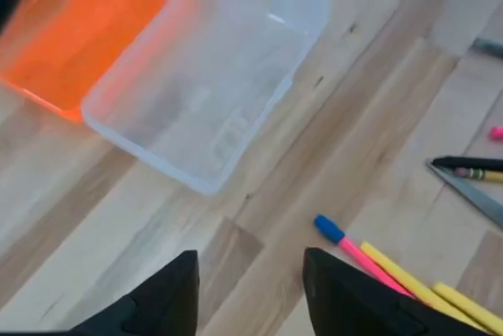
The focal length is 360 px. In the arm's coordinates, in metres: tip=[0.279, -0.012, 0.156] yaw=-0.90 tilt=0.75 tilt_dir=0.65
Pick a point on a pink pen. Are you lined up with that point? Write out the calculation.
Pink pen: at (502, 132)
Spot straight below the gripper: (234, 318)
Offset right in the picture: about 0.229 m
Offset up in the picture: about 0.147 m
Picture right, in the arm's axes = (cos(yaw), sin(yaw)) = (cos(-0.90), sin(-0.90)) = (0.622, -0.783)
Picture up, in the arm's axes = (-sin(yaw), cos(yaw)) = (0.783, 0.622)
Move = offset right * picture right + offset up * picture up = 0.229 * (0.622, -0.783) + 0.147 * (0.783, 0.622) = (0.258, -0.088) m
New position = tip + move = (0.279, -0.012) + (0.258, -0.088) = (0.537, -0.100) m
Length of the move = sqrt(0.258^2 + (-0.088)^2) = 0.273 m
Lined up (within 0.02 m)? 0.273 >= 0.02, so no
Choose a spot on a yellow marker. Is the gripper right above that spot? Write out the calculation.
Yellow marker: at (448, 293)
Spot straight below the gripper: (234, 318)
Offset right in the picture: about 0.153 m
Offset up in the picture: about 0.015 m
Picture right, in the arm's axes = (cos(yaw), sin(yaw)) = (cos(-0.90), sin(-0.90)) = (0.622, -0.783)
Picture up, in the arm's axes = (-sin(yaw), cos(yaw)) = (0.783, 0.622)
Move = offset right * picture right + offset up * picture up = 0.153 * (0.622, -0.783) + 0.015 * (0.783, 0.622) = (0.107, -0.110) m
New position = tip + move = (0.279, -0.012) + (0.107, -0.110) = (0.386, -0.122) m
Length of the move = sqrt(0.107^2 + (-0.110)^2) = 0.153 m
Lined up (within 0.02 m)? 0.153 >= 0.02, so no
